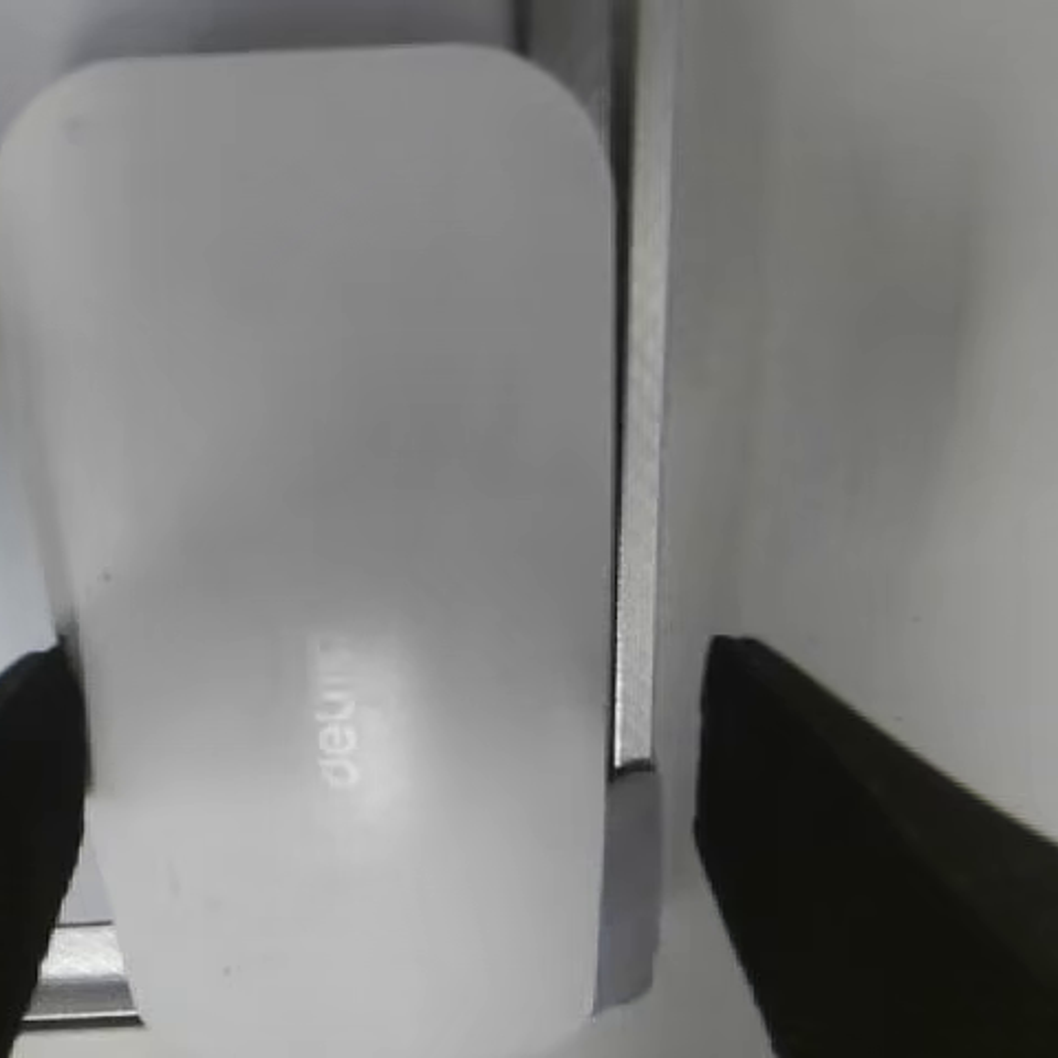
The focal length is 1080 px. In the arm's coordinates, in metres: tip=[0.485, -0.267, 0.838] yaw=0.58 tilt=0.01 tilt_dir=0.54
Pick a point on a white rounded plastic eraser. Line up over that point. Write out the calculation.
White rounded plastic eraser: pixel (327, 552)
Spot straight below the gripper: (384, 715)
Offset right in the image: about -0.007 m
Offset up in the image: about 0.021 m
Image right, in the arm's axes = (cos(yaw), sin(yaw)) = (cos(0.58), sin(0.58)) = (0.836, 0.548)
Image up, in the arm's axes = (-sin(yaw), cos(yaw)) = (-0.548, 0.836)
Move = offset right * image right + offset up * image up = -0.007 * (0.836, 0.548) + 0.021 * (-0.548, 0.836) = (-0.017, 0.014) m
New position = tip + move = (0.485, -0.267) + (-0.017, 0.014) = (0.468, -0.253) m
Distance to move = sqrt((-0.017)^2 + 0.014^2) = 0.022 m
Already lined up (within 0.02 m)? 0.022 >= 0.02, so no
